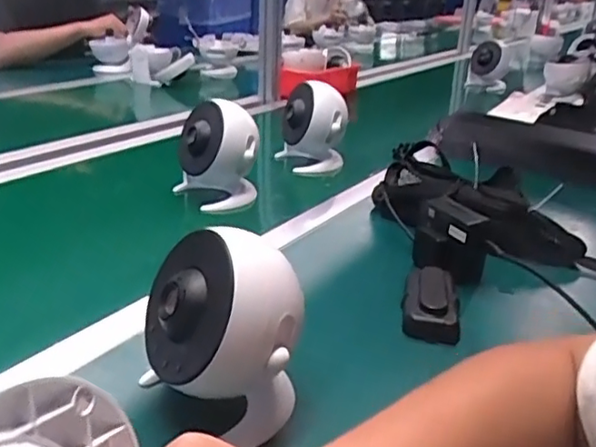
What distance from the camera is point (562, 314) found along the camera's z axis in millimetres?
630

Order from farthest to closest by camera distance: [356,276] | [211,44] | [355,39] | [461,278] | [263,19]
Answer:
1. [355,39]
2. [211,44]
3. [263,19]
4. [356,276]
5. [461,278]

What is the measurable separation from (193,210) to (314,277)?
0.208 m

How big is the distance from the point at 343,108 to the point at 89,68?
101.4cm

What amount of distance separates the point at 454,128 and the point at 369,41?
1.711 metres

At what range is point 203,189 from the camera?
862 mm

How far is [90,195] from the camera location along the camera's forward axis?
34.43 inches

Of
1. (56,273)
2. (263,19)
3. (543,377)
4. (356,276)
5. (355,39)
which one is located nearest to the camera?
(543,377)

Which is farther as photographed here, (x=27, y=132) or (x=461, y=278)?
(x=27, y=132)

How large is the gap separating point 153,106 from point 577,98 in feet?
3.648

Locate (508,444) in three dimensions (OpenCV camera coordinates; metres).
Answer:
(0.108, 0.114, 0.313)

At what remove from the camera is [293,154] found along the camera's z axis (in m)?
1.027

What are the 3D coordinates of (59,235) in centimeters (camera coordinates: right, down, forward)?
(-34.8, 1.8, 88.8)

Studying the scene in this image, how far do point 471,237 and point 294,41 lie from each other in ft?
4.478

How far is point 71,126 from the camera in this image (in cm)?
188.8

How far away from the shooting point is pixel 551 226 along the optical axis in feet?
2.289

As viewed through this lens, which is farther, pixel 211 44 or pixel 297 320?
pixel 211 44

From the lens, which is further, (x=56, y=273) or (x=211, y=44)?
(x=211, y=44)

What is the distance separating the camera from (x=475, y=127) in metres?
1.060

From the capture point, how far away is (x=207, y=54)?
1.777 meters

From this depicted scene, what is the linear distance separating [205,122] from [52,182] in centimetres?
24.2

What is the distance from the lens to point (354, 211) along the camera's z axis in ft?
2.628

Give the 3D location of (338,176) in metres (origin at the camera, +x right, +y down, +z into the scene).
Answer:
(0.066, -0.077, 0.995)
